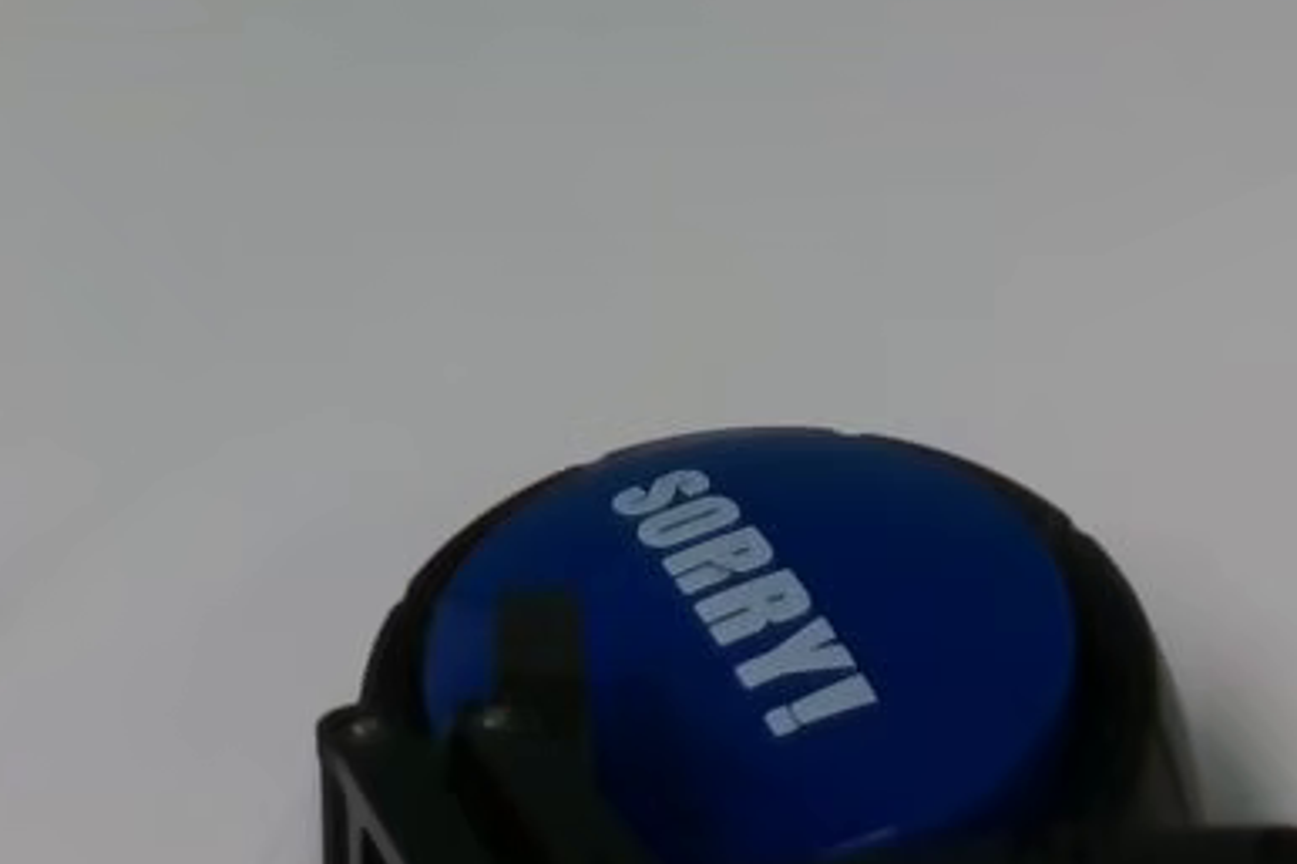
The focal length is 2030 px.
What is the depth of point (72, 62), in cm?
42.6
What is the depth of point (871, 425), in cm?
27.7
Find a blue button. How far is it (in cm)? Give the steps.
Location: (761, 697)
Endpoints: (425, 653), (1073, 653)
Span in the image = 1073 - 425 = 648 px
Physical span ≈ 5.8 cm
Distance from the camera = focal length × physical span / span in the image = 2030 × 5.8 / 648 = 18.2 cm
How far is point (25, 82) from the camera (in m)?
0.420
